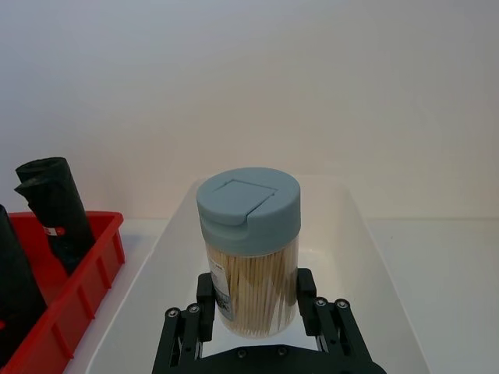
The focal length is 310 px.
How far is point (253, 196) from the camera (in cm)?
12.1
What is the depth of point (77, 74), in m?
0.42
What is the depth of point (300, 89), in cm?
41.4
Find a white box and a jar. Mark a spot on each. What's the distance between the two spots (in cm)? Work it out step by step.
White box: at (338, 249), depth: about 36.5 cm
Jar: at (248, 206), depth: about 11.5 cm
Offset in the image plane: about 12.7 cm
Depth offset = 36.5 - 11.5 = 25.0 cm
Total distance = sqrt(offset in the image plane^2 + depth offset^2) = sqrt(12.7^2 + 25.0^2) = 28.0 cm
